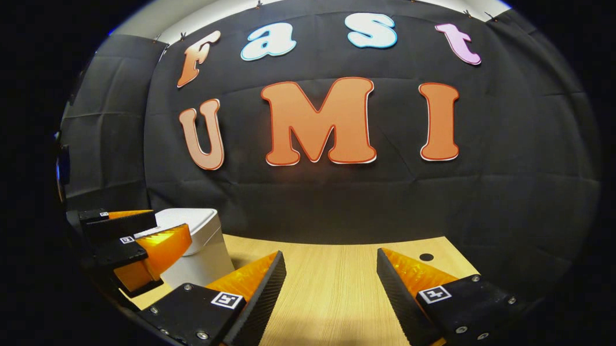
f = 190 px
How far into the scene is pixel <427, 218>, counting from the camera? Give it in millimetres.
556 mm
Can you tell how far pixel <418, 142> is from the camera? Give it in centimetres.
50.4 cm
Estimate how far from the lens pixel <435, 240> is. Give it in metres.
0.576 m
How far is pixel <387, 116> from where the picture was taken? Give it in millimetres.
508 mm
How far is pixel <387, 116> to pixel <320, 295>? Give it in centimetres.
62.2 cm
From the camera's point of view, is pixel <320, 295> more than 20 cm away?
Yes
